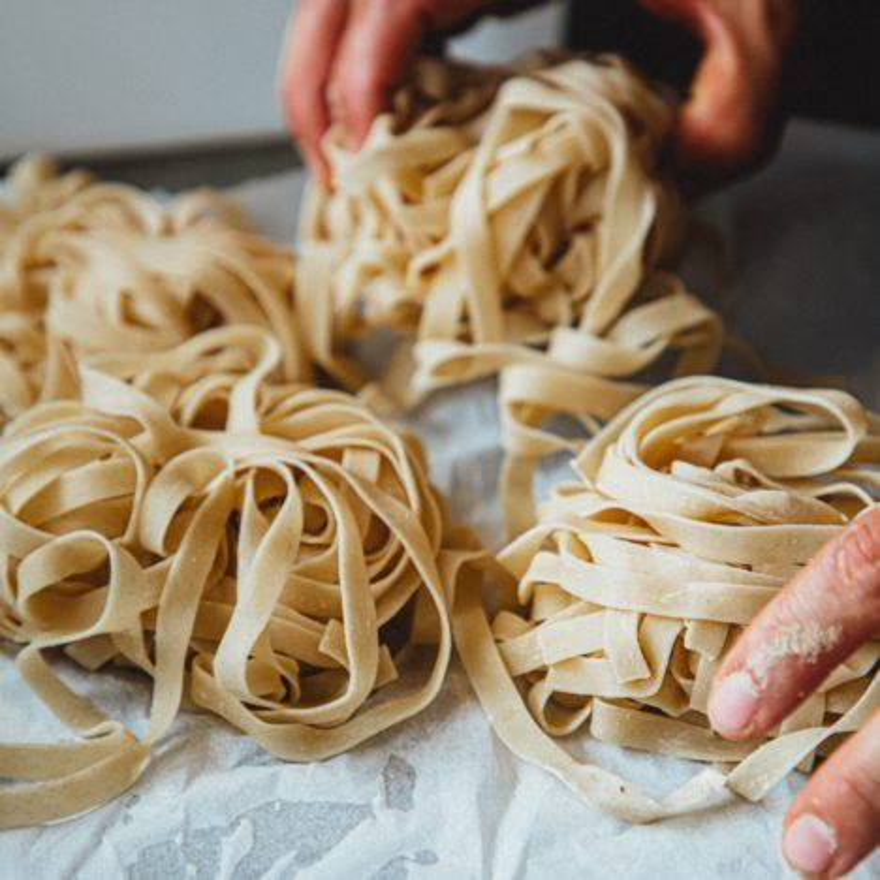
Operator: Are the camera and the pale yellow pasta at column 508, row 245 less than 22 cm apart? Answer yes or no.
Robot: No.
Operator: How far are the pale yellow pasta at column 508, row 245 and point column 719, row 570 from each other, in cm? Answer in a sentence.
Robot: It comes to 10.5 cm.
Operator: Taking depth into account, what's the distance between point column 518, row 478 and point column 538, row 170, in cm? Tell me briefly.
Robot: About 7.2 cm.
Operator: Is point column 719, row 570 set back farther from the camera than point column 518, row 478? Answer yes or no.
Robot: No.
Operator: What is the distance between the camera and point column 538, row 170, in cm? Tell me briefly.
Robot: Looks like 37.6 cm.
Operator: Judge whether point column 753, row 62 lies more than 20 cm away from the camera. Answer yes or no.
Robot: Yes.
